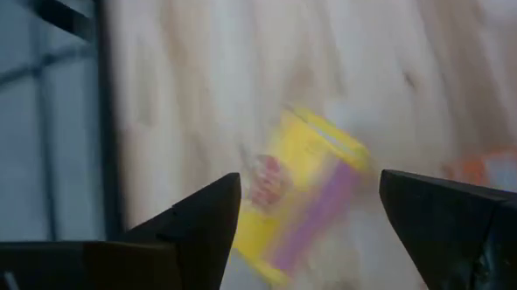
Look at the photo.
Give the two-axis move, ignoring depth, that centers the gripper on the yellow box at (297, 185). left by 0.4 cm and down by 0.4 cm
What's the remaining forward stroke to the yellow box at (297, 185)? 0.6 cm
